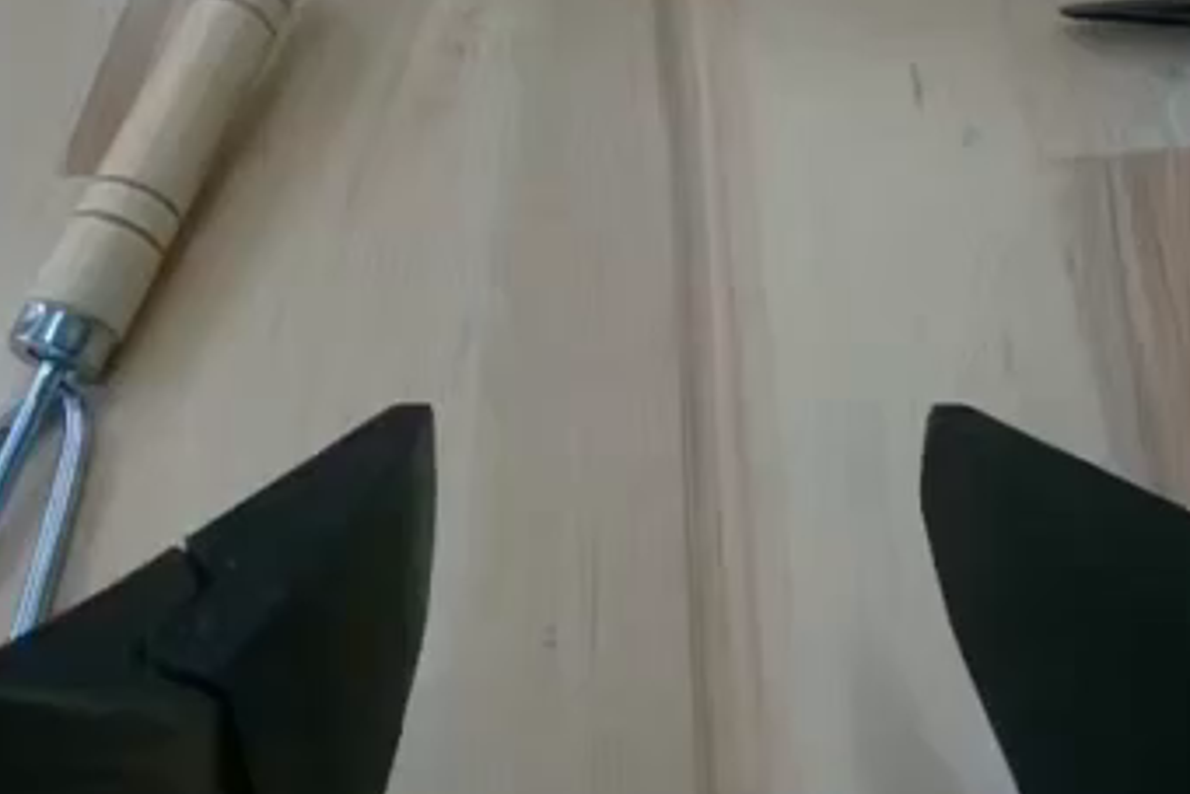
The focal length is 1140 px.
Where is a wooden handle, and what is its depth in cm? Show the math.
Pixel: (131, 211)
Endpoints: (140, 95), (218, 135)
Size in pixels = √((218 − 140)² + (135 − 95)²) = 88 px
True size ≈ 1.5 cm
Depth = focal length × true size ÷ size in pixels = 1140 × 1.5 ÷ 88 = 19.4 cm
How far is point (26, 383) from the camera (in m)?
0.19
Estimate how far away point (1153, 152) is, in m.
0.18
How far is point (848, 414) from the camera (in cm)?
15.9
